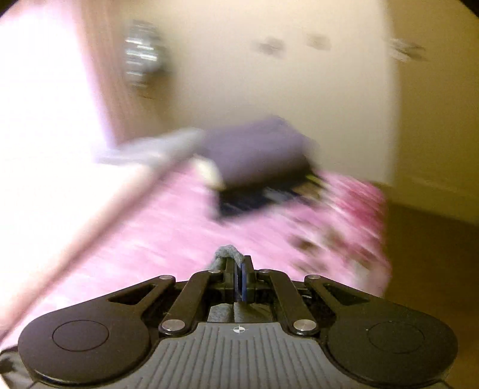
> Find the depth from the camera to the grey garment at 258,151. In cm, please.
54.0 centimetres
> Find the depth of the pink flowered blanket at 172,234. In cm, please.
62.6 centimetres
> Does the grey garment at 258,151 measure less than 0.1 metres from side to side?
no
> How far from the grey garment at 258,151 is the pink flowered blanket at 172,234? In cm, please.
33.4 centimetres
